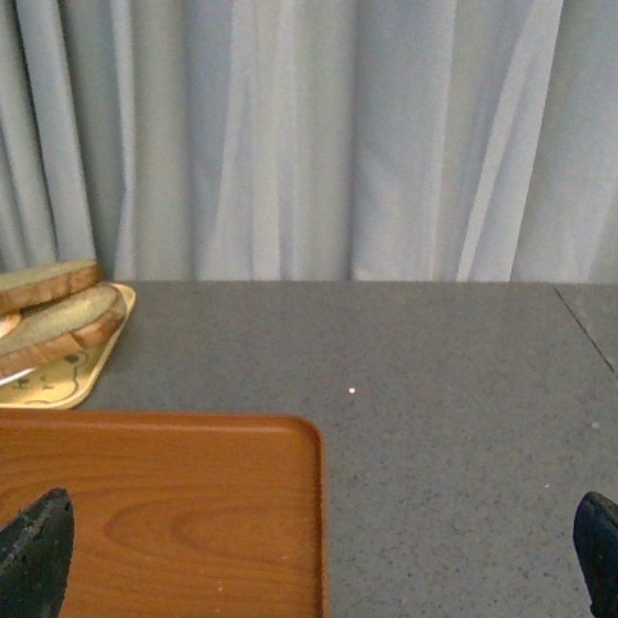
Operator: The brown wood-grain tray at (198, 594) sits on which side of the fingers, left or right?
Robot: left
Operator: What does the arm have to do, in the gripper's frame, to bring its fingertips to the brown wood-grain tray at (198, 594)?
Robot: 54mm to the left, 226mm down, 171mm forward
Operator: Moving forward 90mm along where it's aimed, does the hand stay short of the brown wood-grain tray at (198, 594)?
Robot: yep
